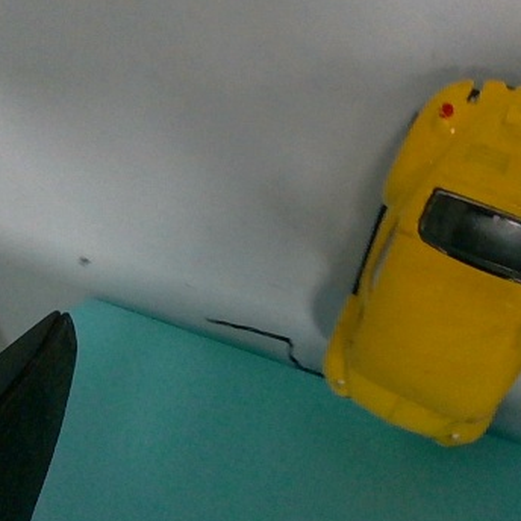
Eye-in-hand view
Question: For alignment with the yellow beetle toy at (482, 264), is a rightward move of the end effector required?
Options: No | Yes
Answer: Yes

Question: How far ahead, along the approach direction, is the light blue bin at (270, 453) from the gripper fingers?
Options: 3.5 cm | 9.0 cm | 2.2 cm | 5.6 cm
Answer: 3.5 cm

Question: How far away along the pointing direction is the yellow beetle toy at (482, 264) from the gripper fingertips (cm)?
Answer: 1.2 cm

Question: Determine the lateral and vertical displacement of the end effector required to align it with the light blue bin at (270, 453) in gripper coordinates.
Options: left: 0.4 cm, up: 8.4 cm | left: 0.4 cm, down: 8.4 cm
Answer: left: 0.4 cm, down: 8.4 cm

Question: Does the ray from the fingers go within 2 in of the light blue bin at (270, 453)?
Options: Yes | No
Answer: No

